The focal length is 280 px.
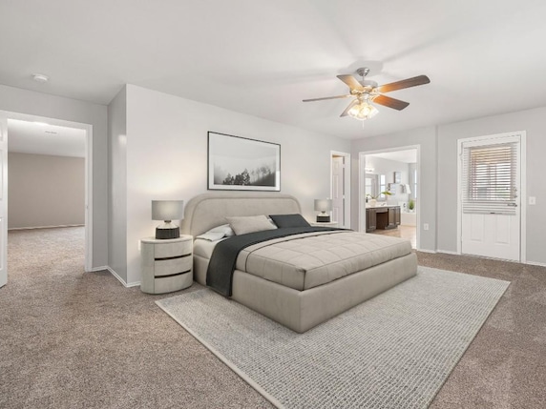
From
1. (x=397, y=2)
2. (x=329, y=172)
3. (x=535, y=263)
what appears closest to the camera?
(x=397, y=2)

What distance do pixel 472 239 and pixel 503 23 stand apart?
12.9ft

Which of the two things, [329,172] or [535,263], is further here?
[329,172]

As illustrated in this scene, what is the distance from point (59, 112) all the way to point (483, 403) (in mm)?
5283

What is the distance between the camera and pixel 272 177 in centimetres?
514

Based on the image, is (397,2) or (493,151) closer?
(397,2)

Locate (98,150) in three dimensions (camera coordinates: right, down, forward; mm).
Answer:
(-2609, -814, 4203)

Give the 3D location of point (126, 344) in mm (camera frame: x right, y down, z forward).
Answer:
(-1086, 1040, 2080)

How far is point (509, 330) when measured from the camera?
2279mm

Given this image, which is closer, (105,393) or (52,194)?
(105,393)

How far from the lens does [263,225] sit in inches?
158

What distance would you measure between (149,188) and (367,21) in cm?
303

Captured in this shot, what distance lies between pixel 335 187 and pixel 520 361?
5385mm

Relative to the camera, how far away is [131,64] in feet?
9.84

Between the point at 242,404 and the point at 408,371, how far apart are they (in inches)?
40.7

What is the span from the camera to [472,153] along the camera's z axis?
511cm

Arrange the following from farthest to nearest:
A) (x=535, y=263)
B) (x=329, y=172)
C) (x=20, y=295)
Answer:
1. (x=329, y=172)
2. (x=535, y=263)
3. (x=20, y=295)

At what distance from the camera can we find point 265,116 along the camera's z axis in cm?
492

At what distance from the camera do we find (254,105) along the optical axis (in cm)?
432

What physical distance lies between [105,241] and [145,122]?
198cm

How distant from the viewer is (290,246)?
296cm

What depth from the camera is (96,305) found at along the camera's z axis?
2.84m

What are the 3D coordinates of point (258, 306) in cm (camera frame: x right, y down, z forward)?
(-14, 93, 257)
